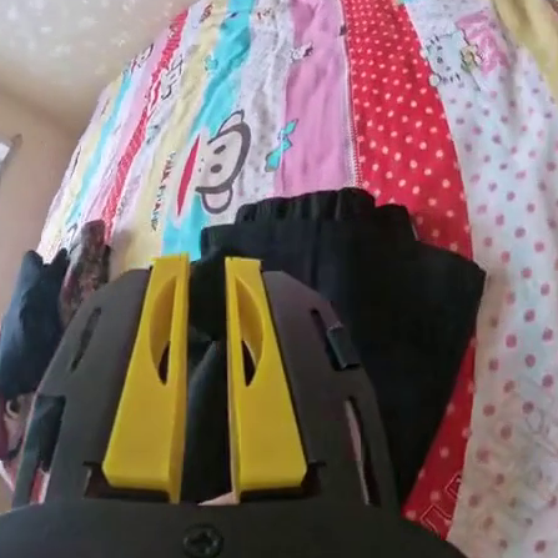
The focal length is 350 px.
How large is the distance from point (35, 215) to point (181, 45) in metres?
1.314

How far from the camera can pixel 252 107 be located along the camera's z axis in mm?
607

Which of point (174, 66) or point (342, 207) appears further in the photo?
point (174, 66)

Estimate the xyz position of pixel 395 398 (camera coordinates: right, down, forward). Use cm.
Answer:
(9.2, 9.0, 25.8)

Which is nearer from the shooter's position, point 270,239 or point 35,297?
point 270,239

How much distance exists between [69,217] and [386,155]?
113.5 cm

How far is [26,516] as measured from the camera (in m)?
0.039

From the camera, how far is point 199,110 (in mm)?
742

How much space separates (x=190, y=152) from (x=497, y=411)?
66.6cm

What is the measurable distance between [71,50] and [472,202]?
1.962 meters

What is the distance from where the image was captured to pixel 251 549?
0.147ft

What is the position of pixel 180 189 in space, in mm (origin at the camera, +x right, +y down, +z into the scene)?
(-188, -175, 643)

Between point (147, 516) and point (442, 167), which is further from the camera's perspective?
point (442, 167)

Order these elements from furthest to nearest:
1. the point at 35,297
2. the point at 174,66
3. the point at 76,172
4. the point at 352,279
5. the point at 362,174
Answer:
the point at 76,172 > the point at 174,66 > the point at 35,297 > the point at 362,174 > the point at 352,279

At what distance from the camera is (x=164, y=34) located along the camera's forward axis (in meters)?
1.265

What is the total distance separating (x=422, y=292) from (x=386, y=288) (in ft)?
0.099

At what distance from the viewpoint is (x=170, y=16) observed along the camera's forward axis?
1.256 m

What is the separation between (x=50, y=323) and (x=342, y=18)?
33.30 inches

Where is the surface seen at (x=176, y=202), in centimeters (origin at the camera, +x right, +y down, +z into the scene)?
(-19.1, -14.5, 63.1)

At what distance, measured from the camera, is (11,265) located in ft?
4.968

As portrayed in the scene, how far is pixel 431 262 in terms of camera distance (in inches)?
11.18

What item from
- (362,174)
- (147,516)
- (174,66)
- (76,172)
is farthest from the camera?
(76,172)

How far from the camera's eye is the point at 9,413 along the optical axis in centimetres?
63.9
